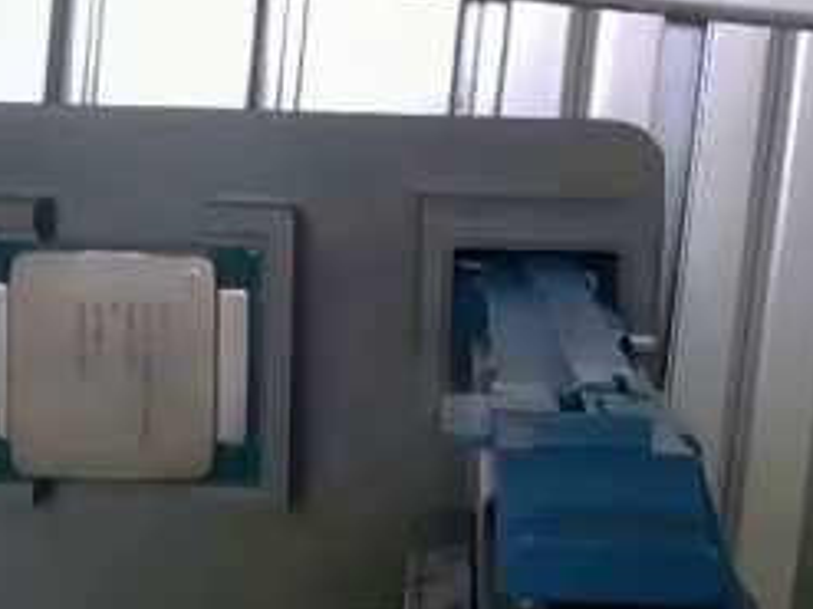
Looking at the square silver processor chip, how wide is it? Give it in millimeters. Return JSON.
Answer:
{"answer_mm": 39}
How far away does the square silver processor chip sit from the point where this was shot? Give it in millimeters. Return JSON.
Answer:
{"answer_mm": 237}
